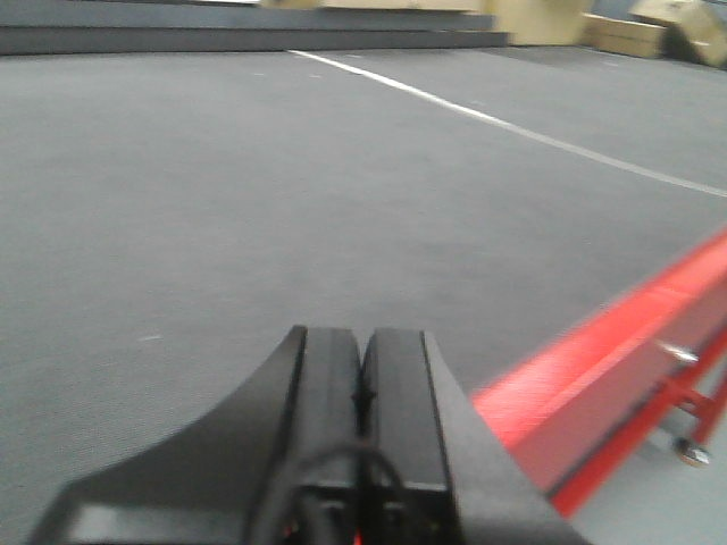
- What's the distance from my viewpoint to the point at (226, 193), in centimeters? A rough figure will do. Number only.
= 52
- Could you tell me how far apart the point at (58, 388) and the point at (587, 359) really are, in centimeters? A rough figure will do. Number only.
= 31
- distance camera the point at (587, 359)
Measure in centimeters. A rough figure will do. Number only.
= 36
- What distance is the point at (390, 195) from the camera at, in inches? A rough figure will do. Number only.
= 22
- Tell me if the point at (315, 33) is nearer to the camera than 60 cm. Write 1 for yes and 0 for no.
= 0
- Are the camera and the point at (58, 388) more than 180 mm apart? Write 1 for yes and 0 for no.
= 1
